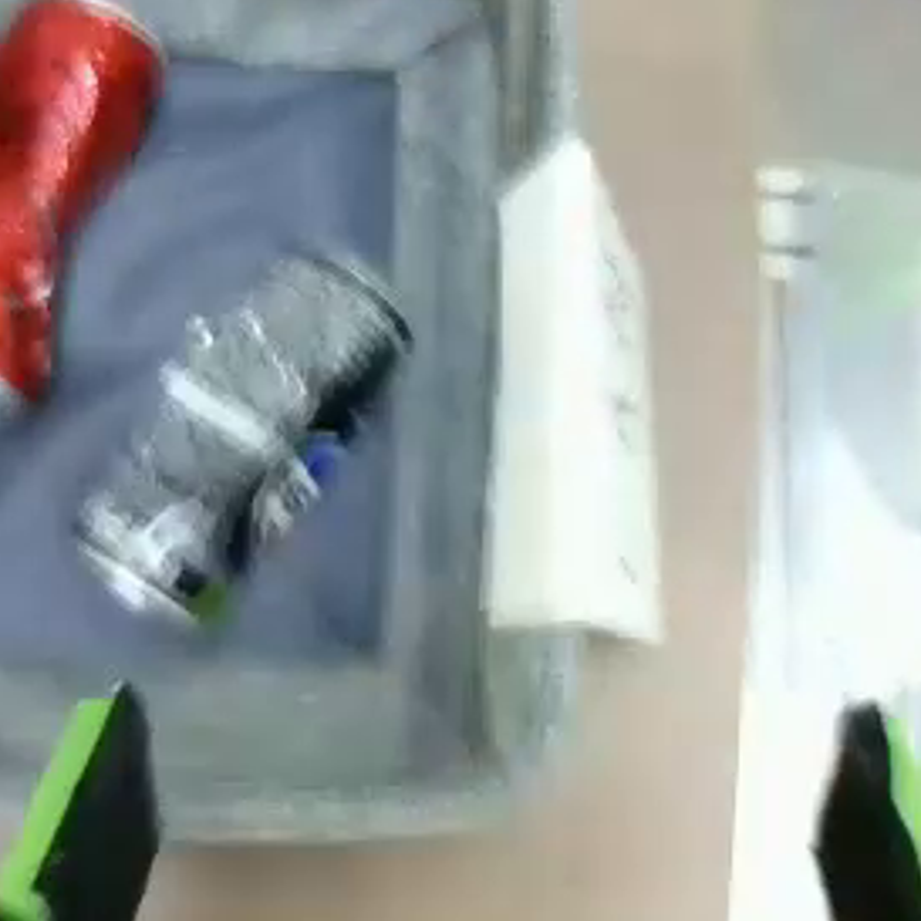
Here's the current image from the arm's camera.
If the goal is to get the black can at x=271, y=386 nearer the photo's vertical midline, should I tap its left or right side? Left
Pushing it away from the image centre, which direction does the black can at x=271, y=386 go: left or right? Left
